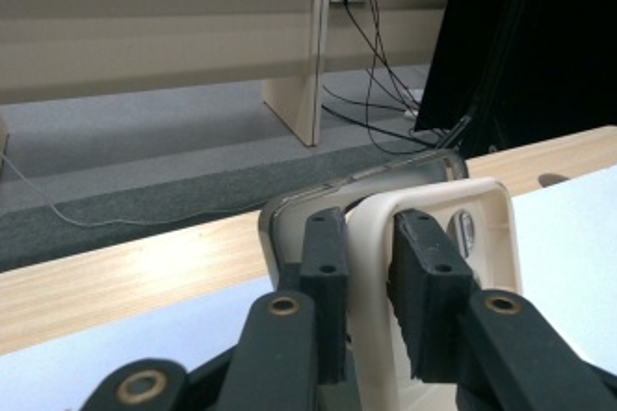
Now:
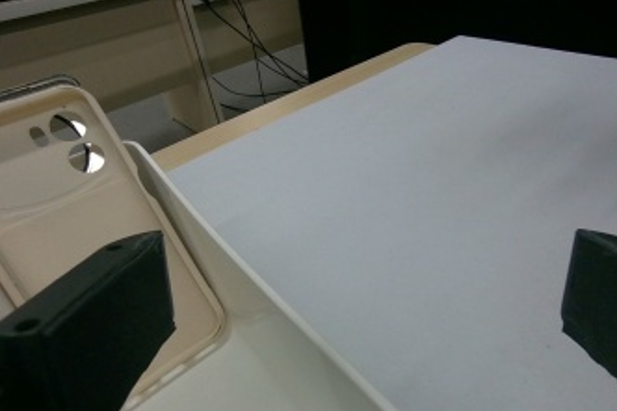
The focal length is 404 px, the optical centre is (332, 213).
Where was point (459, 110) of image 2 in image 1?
out of view
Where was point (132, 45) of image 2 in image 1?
[260, 25]
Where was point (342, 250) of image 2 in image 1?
out of view
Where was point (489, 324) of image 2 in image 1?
out of view
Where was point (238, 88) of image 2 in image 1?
[338, 90]
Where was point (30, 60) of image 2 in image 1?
[162, 15]
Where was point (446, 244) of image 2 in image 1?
out of view
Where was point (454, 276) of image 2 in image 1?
out of view
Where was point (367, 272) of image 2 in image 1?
out of view
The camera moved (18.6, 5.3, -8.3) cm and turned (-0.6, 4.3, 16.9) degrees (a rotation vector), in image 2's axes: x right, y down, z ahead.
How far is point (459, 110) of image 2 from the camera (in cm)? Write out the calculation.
Match in image 1: out of view, so can't triangulate
Estimated depth ≈ 44.3 cm
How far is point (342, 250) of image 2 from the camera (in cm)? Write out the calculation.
Match in image 1: out of view, so can't triangulate
Estimated depth ≈ 29.0 cm
